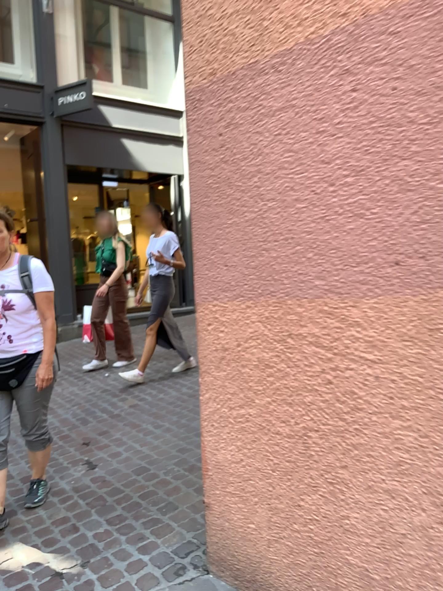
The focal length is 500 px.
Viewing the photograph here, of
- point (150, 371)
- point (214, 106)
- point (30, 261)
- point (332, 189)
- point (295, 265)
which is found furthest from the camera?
point (150, 371)

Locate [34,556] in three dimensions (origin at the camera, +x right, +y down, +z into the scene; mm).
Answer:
(-808, 1130, 2133)

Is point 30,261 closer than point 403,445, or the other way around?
point 403,445

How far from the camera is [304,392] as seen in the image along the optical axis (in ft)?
5.12

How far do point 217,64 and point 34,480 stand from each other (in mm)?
2299

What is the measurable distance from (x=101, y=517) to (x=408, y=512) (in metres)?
1.58

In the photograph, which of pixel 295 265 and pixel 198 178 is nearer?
pixel 295 265

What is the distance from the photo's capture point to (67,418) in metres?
3.83

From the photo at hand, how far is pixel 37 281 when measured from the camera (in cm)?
241

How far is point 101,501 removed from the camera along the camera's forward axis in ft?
8.32

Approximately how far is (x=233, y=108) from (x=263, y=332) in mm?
752

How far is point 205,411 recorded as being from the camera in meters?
1.88

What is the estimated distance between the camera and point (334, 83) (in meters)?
1.39

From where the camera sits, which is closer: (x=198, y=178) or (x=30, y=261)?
(x=198, y=178)

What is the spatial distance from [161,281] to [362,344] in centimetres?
351

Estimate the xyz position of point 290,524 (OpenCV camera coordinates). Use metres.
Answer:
(0.23, 0.76, 1.64)

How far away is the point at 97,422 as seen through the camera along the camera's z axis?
368cm

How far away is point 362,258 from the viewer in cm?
138

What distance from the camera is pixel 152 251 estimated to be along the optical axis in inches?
188

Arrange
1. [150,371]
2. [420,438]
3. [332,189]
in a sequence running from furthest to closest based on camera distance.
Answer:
1. [150,371]
2. [332,189]
3. [420,438]

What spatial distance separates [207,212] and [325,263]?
51 centimetres

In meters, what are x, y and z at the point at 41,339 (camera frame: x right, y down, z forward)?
(-0.89, 0.22, 2.43)

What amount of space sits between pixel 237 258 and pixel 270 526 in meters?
0.93
